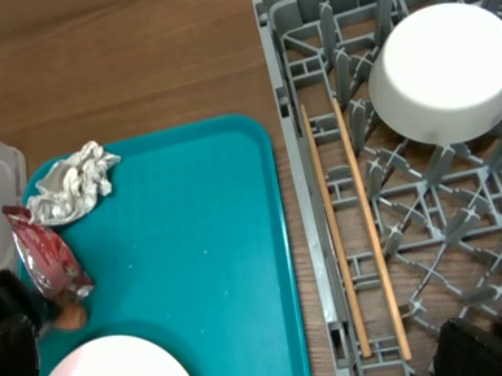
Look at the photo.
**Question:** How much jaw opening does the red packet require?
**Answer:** Approx. 48 mm.

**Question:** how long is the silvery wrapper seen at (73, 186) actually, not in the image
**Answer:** Approx. 109 mm.

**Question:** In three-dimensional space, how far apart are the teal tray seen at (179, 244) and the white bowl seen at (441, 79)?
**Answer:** Approx. 285 mm.

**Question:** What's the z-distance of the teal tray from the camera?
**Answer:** Approx. 439 mm.

